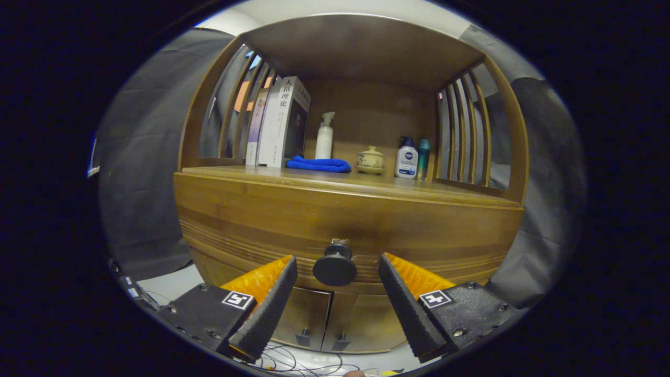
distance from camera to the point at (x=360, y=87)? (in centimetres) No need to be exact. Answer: ~51 cm
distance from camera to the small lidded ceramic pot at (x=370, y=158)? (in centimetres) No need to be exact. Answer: ~53 cm
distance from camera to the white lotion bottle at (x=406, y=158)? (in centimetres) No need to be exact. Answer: ~52 cm
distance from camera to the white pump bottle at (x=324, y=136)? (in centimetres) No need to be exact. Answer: ~54 cm
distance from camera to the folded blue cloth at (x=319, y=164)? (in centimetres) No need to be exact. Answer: ~50 cm
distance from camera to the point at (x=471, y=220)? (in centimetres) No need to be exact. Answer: ~14 cm
